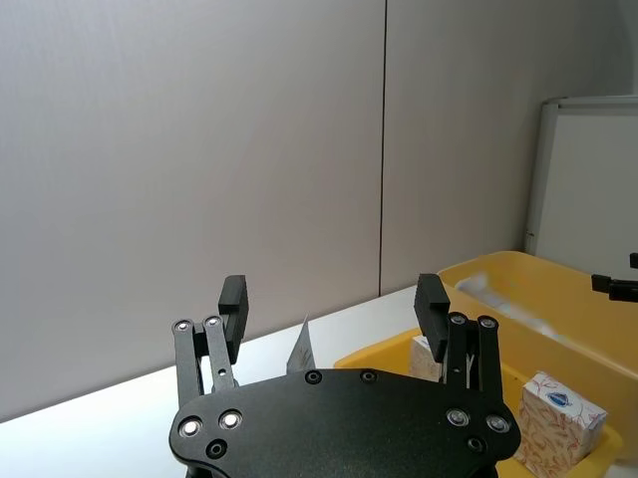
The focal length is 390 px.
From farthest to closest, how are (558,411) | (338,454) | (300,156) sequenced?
1. (300,156)
2. (558,411)
3. (338,454)

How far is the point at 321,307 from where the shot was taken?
72.3cm

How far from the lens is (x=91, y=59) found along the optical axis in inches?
16.56

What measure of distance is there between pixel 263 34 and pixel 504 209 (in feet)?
2.26

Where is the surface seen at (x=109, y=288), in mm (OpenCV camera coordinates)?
(-272, 63, 508)

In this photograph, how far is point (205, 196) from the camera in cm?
53.8

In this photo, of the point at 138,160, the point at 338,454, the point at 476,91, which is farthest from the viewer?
the point at 476,91

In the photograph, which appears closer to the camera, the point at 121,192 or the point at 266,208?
the point at 121,192

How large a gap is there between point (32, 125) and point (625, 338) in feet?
2.56

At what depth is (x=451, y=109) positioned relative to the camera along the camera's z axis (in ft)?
2.37

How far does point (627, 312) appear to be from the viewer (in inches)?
20.70

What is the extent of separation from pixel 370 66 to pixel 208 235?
1.167 feet

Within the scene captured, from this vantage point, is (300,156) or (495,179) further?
(495,179)

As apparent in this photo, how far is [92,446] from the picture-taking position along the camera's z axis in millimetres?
452

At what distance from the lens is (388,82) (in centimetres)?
63.1

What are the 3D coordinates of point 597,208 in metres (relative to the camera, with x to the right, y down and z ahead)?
(0.576, -0.064, 0.801)

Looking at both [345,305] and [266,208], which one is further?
[345,305]

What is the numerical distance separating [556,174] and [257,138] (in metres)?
0.69

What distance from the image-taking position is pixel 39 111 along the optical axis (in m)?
0.41

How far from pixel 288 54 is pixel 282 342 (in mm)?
436

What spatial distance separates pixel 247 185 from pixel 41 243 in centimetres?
26.2

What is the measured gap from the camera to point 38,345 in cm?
48.4

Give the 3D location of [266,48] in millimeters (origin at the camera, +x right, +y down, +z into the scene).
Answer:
(-67, -252, 513)
